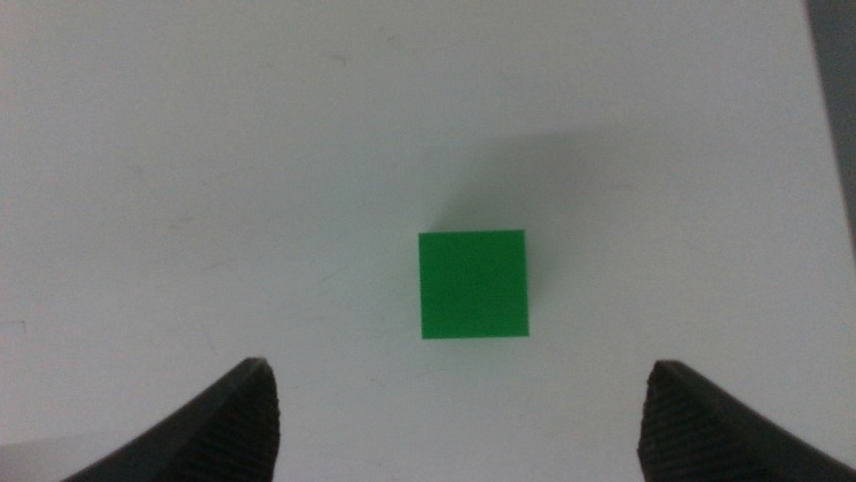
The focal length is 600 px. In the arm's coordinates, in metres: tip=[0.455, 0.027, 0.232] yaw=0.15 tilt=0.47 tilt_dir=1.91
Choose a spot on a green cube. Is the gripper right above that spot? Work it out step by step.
Green cube: pixel (471, 284)
Where the gripper would land: (477, 342)
Gap right in the picture ≈ -0.002 m
Gap up in the picture ≈ 0.029 m
Picture right, in the arm's axes = (cos(yaw), sin(yaw)) = (cos(0.15), sin(0.15)) = (0.989, 0.149)
Picture up, in the arm's axes = (-sin(yaw), cos(yaw)) = (-0.149, 0.989)
Move = gap right × picture right + gap up × picture up = -0.002 × (0.989, 0.149) + 0.029 × (-0.149, 0.989) = (-0.006, 0.028) m
Goal = tip + move = (0.455, 0.027) + (-0.006, 0.028) = (0.449, 0.055) m
Length of the move = √((-0.006)² + 0.028²) = 0.029 m
Lined up (within 0.02 m)? 0.029 ≥ 0.02, so no
